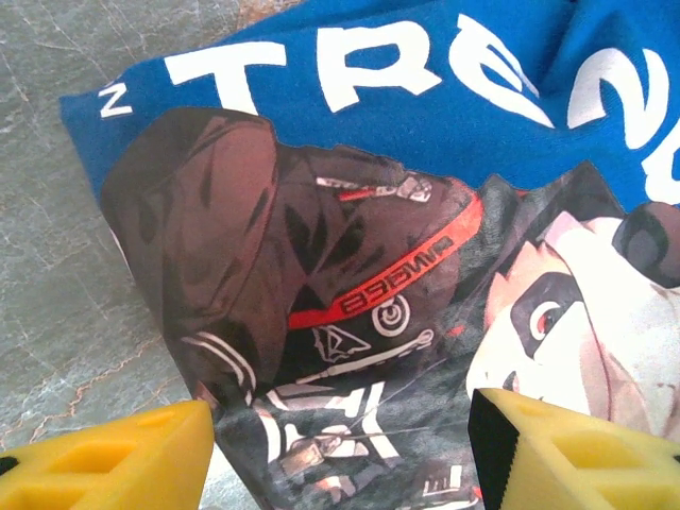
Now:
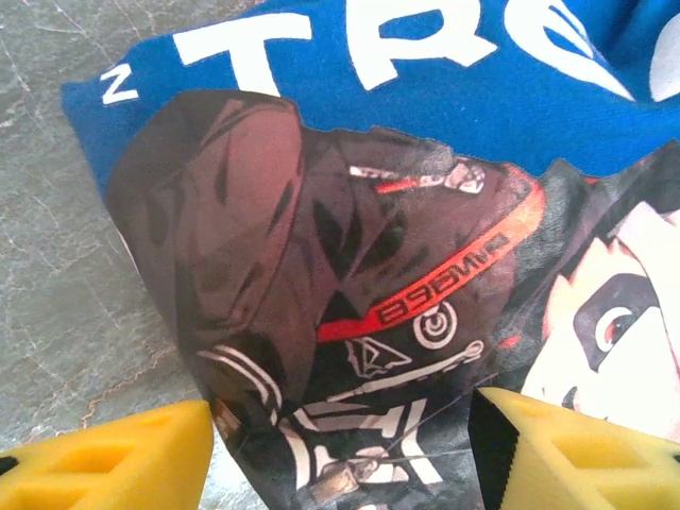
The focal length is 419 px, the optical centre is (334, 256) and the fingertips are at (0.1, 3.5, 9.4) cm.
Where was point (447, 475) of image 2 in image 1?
[403, 450]
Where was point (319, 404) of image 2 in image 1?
[289, 386]
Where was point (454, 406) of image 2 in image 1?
[408, 388]
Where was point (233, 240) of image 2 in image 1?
[215, 239]
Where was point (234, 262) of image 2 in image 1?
[215, 258]
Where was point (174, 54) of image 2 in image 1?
[165, 75]
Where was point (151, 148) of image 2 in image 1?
[143, 157]
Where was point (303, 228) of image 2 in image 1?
[276, 229]
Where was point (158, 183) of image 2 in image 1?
[149, 188]
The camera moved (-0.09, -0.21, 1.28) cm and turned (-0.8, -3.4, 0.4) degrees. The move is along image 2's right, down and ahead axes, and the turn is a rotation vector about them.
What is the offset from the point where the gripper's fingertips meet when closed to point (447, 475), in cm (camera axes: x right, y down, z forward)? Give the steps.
Match in image 1: (403, 450)
Lens distortion: small
Without the rotation = (403, 450) rotated by (0.8, 3.4, -0.4) degrees = (430, 445)
Shift in y = 445 − 475 = -30 px
Pixels from centre = 445 − 256 = 189 px
Depth = (focal length × move down − pixels from centre × move ahead) ÷ shift = (419 × (-0.21) − 189 × 1.28) ÷ (-30) = (-87.99 − 241.92) ÷ (-30) = -329.91 ÷ (-30) = 11.0 cm
Right of the camera = (x − centre x) × depth ÷ focal length = (447 − 334) × 11.0 ÷ 419 = 3.0 cm
Down from the camera = (y − centre y) × depth ÷ focal length = (475 − 256) × 11.0 ÷ 419 = 5.7 cm
From the fingertips = (right, down, depth) − fingertips = (3.0, 5.7, 11.0) − (0.1, 3.5, 9.4) = (2.9, 2.2, 1.6) cm
Would closing now pinch that exact spot? no
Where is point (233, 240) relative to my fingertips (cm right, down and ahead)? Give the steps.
Match in image 1: (215, 239)
Lens distortion: small
Without the rotation = (215, 239) rotated by (0.8, 3.4, -0.4) degrees = (241, 234)
Shift in x = 241 − 233 = 8 px, too small to triangulate
Depth ≈ 7.8 cm
Right of the camera = (x − centre x) × depth ÷ focal length = (233 − 334) × 7.8 ÷ 419 = -1.9 cm
Down from the camera = (y − centre y) × depth ÷ focal length = (240 − 256) × 7.8 ÷ 419 = -0.3 cm
From the fingertips = (right, down, depth) − fingertips = (-1.9, -0.3, 7.8) − (0.1, 3.5, 9.4) = (-2.0, -3.8, -1.6) cm
Would closing now pinch that exact spot? no
